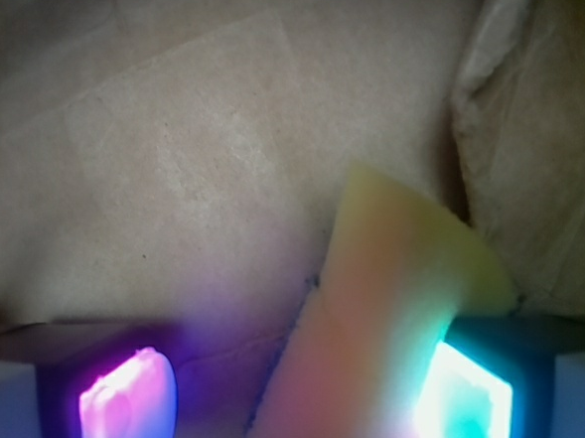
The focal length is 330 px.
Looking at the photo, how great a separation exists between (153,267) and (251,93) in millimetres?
38

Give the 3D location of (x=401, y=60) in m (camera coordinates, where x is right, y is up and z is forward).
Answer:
(0.021, 0.031, 0.063)

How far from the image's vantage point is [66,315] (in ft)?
0.20

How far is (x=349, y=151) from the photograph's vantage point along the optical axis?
0.06 metres

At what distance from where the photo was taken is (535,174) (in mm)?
65

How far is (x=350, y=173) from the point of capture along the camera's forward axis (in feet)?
0.21

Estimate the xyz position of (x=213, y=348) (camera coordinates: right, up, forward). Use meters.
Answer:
(-0.016, -0.025, 0.062)

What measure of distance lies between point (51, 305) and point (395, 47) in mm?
86

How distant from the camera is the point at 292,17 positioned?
64 mm

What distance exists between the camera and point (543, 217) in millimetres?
65

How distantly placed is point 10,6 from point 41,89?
0.076 ft

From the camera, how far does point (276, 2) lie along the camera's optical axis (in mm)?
64

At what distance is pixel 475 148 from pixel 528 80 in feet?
0.06

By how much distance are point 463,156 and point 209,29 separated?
56 millimetres

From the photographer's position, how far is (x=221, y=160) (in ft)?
0.20

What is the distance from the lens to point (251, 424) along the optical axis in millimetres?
62

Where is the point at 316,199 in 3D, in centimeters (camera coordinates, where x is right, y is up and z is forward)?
(0.5, 0.4, 6.4)

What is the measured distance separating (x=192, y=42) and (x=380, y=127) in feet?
0.13
